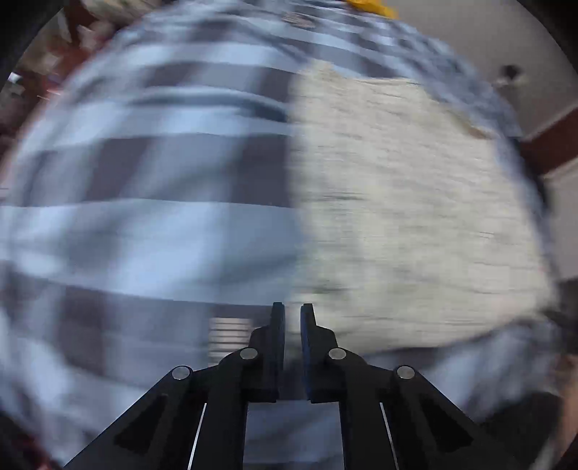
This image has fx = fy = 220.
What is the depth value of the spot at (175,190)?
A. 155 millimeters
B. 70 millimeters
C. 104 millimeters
A. 155 millimeters
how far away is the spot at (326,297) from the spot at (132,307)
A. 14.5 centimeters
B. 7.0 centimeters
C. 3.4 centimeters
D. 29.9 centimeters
A. 14.5 centimeters
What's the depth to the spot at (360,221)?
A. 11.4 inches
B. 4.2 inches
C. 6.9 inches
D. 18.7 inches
C. 6.9 inches
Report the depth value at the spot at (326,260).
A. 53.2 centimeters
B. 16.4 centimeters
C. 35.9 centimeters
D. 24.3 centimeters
B. 16.4 centimeters
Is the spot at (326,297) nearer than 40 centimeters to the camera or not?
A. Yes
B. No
A. Yes
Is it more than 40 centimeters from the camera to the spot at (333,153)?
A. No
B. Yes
A. No
